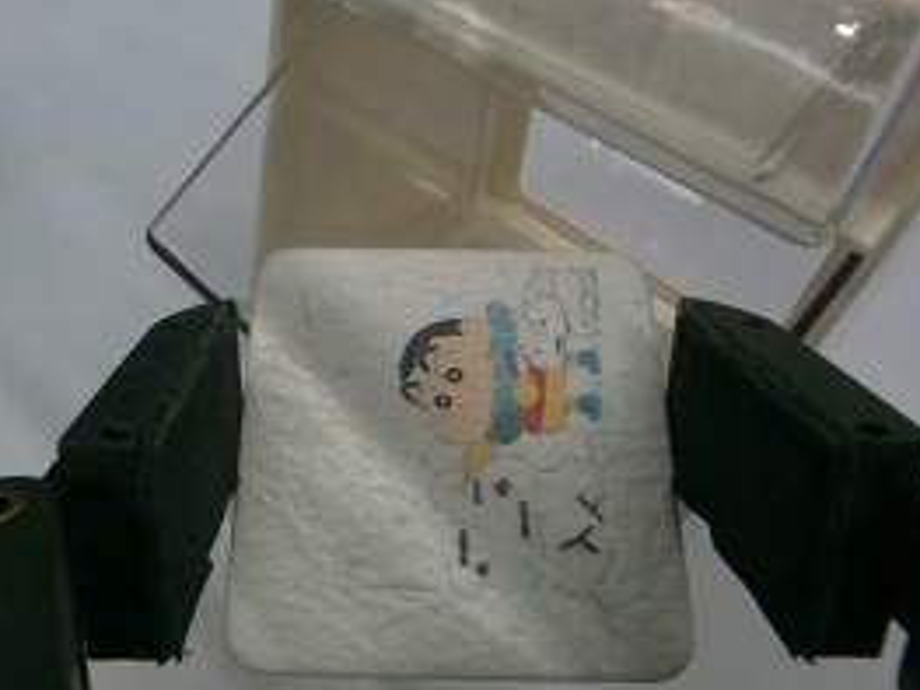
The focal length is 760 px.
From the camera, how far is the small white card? Depth: 84 millimeters.
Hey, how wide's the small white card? I'd say 49 millimeters.
